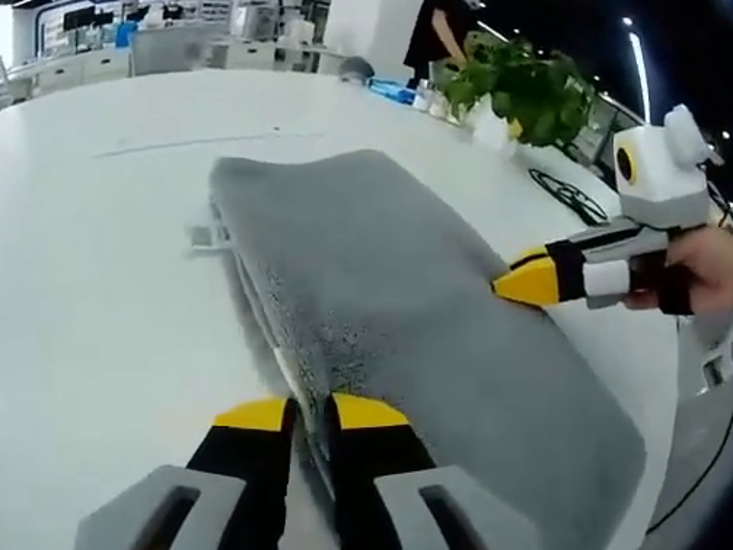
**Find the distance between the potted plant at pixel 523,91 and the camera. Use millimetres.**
494 mm

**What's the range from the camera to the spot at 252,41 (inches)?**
72.1 in

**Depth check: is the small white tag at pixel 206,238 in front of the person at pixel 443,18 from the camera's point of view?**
yes

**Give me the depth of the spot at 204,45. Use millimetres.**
1625 mm

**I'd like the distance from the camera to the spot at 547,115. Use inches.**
18.9 in

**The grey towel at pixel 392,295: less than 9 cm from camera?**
no

